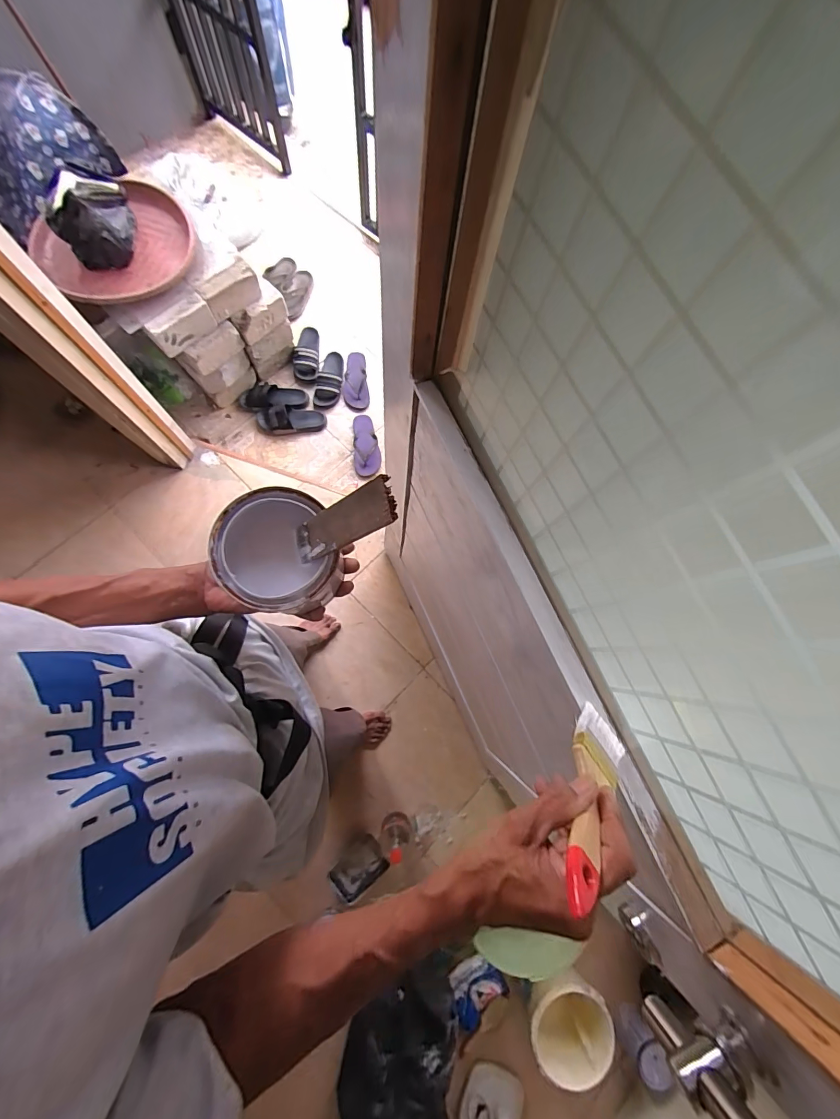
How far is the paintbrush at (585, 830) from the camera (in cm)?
28.5
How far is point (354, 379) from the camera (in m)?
1.617
